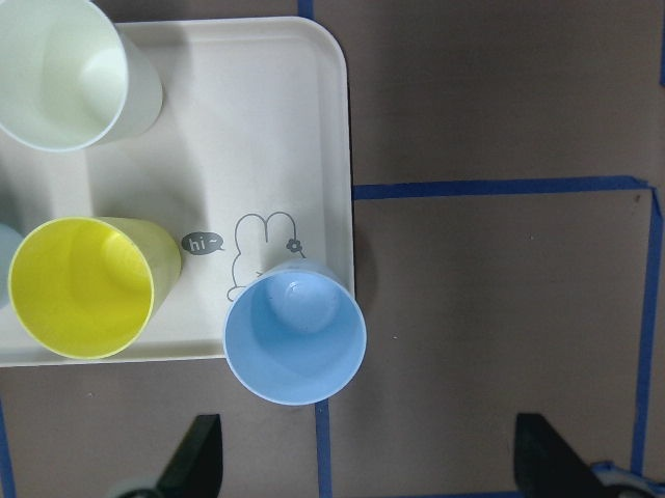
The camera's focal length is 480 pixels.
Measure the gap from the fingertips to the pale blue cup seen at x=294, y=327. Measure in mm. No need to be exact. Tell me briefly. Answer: Roughly 187 millimeters.
